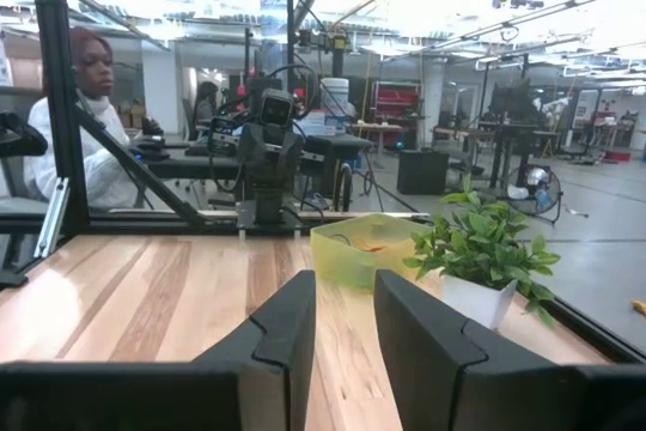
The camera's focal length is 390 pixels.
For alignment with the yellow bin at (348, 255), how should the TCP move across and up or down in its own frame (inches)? 1.7 inches to the right; 7.3 inches down
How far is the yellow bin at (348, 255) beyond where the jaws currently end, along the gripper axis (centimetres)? around 39.9 centimetres
